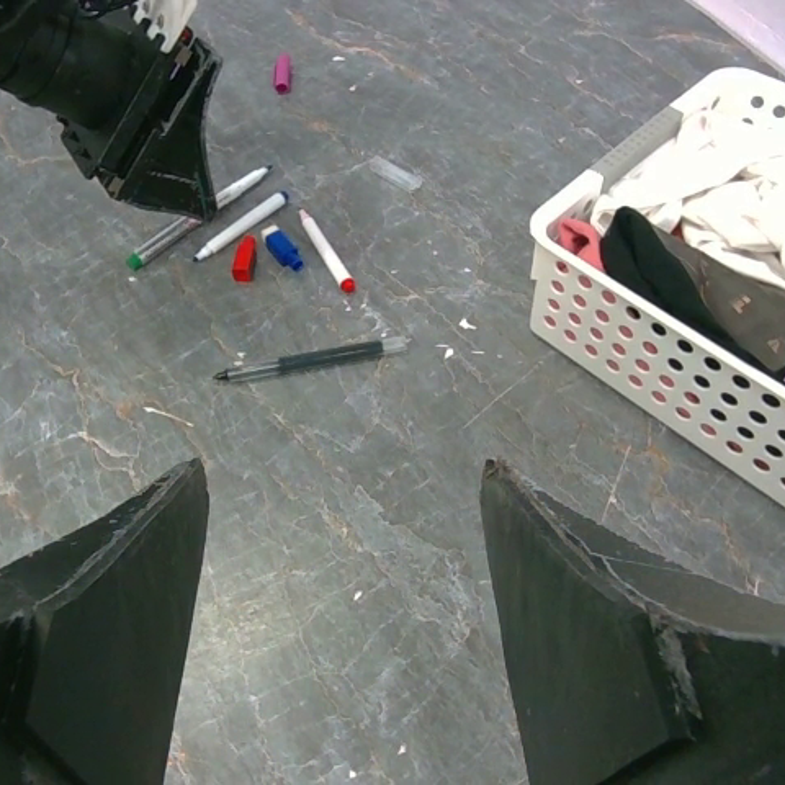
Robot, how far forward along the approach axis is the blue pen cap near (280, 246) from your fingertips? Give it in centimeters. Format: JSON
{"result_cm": 29.6}
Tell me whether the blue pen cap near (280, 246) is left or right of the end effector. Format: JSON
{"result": "left"}
